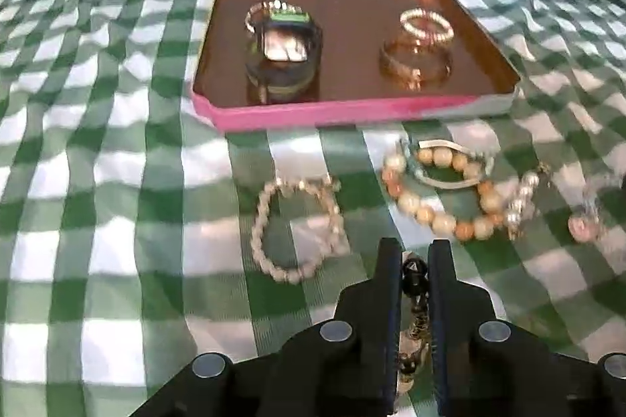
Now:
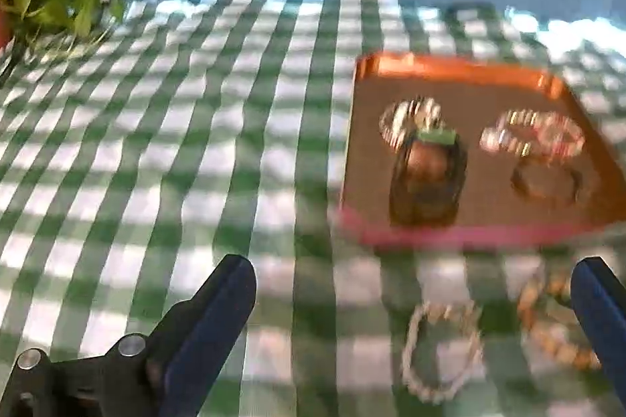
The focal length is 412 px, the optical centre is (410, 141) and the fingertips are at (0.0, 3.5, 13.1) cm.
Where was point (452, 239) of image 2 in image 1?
[308, 116]
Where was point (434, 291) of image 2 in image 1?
[289, 169]
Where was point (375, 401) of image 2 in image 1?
[222, 285]
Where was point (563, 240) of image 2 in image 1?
[432, 113]
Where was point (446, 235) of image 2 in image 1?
[301, 113]
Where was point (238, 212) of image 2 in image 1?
[95, 115]
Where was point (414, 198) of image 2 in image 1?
[265, 79]
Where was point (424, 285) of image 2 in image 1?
[278, 164]
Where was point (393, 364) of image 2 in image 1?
[243, 245]
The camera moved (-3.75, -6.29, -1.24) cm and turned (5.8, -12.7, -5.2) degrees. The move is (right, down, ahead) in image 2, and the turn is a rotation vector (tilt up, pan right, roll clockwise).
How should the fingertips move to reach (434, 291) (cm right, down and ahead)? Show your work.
In image 1: (289, 169)
Lens distortion: too large to triangulate
Depth by eye ~ 25.6 cm
Right of the camera ~ 1.5 cm
Down from the camera ~ 9.8 cm
Offset = (right, down, depth) - fingertips = (1.5, 9.8, 25.6) - (0.0, 3.5, 13.1) = (1.5, 6.3, 12.5) cm
Would the fingertips close on that exact spot? no
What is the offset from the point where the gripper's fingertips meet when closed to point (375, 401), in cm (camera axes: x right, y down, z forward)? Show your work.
In image 1: (222, 285)
Lens distortion: too large to triangulate
Depth by eye ~ 19.5 cm
Right of the camera ~ -2.0 cm
Down from the camera ~ 14.4 cm
Offset = (right, down, depth) - fingertips = (-2.0, 14.4, 19.5) - (0.0, 3.5, 13.1) = (-2.0, 10.9, 6.4) cm
Would the fingertips close on that exact spot? no
